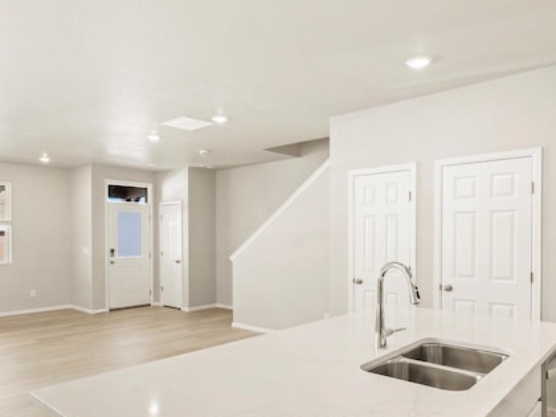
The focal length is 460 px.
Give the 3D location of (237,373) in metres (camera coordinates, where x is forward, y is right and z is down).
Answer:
(1.58, -0.14, 0.59)

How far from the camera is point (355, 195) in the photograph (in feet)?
15.2

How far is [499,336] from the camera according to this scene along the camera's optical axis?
2151 mm

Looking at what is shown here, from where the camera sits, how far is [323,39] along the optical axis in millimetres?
2991

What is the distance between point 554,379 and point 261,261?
443 cm

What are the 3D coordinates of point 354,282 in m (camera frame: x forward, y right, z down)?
(4.57, 0.75, 0.74)

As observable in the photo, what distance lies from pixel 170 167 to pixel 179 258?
1.65 m

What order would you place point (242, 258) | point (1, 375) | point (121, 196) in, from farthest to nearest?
point (121, 196)
point (242, 258)
point (1, 375)

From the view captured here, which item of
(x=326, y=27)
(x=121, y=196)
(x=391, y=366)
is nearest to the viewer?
(x=391, y=366)

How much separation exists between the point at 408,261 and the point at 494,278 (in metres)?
0.74

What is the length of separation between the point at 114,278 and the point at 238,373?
6.98 metres

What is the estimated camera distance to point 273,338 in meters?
2.11

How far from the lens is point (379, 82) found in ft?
12.5

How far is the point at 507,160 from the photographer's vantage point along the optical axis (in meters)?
3.70

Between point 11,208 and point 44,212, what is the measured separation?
55cm

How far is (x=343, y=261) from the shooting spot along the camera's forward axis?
4.67 m

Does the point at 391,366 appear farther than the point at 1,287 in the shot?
No

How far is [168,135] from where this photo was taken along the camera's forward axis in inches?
221

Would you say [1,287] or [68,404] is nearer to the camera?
[68,404]

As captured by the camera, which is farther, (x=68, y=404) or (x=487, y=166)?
(x=487, y=166)

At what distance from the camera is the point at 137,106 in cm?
436

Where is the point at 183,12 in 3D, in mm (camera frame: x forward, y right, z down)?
(2588, -522, -1062)

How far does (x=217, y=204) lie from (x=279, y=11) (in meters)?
6.18
